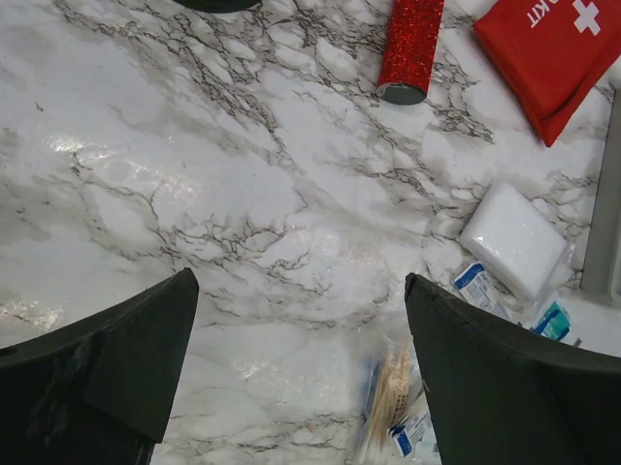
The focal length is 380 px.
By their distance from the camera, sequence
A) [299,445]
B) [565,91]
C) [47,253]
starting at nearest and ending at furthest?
[47,253] → [299,445] → [565,91]

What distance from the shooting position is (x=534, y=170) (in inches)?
14.46

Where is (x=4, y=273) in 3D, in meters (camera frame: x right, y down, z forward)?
(-0.188, 0.022, 0.228)

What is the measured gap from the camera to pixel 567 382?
5.5 cm

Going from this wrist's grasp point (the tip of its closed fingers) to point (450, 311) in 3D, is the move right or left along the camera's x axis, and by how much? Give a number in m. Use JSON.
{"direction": "right", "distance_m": 0.043}

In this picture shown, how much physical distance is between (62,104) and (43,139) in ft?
0.082

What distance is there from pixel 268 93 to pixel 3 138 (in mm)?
169

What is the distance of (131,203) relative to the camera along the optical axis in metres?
0.251

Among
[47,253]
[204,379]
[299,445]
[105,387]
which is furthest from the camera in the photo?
[299,445]

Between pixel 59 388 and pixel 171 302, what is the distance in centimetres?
5.6

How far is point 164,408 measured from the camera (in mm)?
121

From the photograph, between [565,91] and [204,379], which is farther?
[565,91]

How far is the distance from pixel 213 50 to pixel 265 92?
4.5 centimetres

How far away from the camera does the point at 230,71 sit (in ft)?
0.888

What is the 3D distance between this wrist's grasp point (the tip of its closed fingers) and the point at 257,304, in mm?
138

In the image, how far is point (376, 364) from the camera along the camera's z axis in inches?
12.28

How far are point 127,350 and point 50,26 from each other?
0.787 ft

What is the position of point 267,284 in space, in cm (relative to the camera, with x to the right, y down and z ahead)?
(-3.4, 3.5, 28.2)

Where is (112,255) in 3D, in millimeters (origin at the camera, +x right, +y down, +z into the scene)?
(-132, 12, 247)

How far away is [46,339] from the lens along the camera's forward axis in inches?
3.43

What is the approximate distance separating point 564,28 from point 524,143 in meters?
0.102

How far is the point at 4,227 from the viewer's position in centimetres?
22.8

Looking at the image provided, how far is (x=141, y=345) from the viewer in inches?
4.14

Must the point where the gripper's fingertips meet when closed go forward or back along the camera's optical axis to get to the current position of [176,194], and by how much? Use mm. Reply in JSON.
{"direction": "forward", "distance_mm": 111}

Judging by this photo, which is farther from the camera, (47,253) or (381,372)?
(381,372)

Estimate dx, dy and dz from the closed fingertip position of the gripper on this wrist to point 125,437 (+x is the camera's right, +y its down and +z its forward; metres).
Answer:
(-0.042, 0.033, -0.052)

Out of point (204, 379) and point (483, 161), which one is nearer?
point (204, 379)
